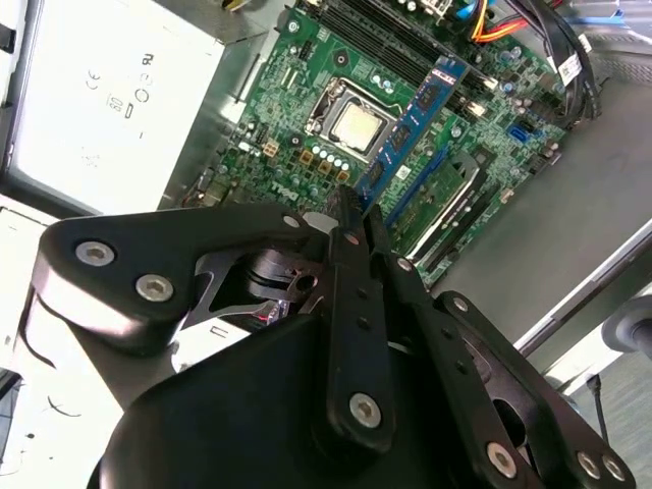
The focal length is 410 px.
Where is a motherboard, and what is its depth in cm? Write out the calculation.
Position in the image: (374, 99)
Opposite edges: (259, 77), (530, 174)
Size in the image = sqrt((530 - 259)**2 + (174 - 77)**2) = 288 px
Actual size ~ 25.0 cm
Depth = focal length * actual size / size in the image = 410 * 25.0 / 288 = 35.6 cm
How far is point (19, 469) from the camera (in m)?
1.749
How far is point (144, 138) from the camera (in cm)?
20.6
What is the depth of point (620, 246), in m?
0.224
